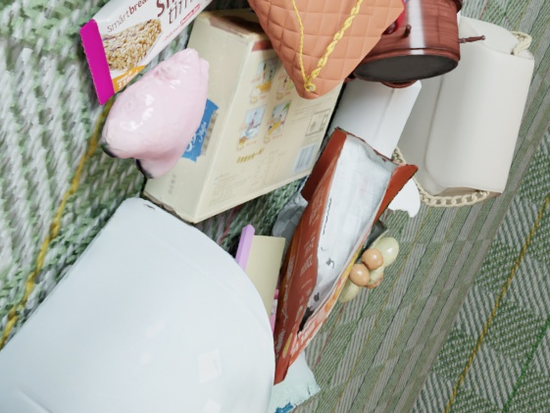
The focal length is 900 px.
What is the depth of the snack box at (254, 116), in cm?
74.2
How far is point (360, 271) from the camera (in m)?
0.94
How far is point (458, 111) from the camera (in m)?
0.96
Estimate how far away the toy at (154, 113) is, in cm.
61.3
